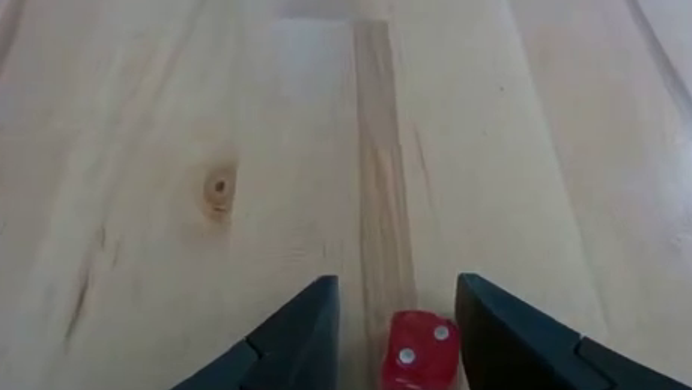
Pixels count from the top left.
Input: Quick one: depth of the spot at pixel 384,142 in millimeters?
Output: 121mm
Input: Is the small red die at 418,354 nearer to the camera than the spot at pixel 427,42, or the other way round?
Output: the small red die at 418,354
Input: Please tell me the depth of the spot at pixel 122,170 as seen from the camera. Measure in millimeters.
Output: 113mm
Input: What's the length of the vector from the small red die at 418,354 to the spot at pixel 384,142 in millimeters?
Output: 53mm
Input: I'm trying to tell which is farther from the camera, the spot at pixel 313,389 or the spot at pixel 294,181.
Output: the spot at pixel 294,181
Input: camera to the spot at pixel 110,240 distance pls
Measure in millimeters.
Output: 103mm
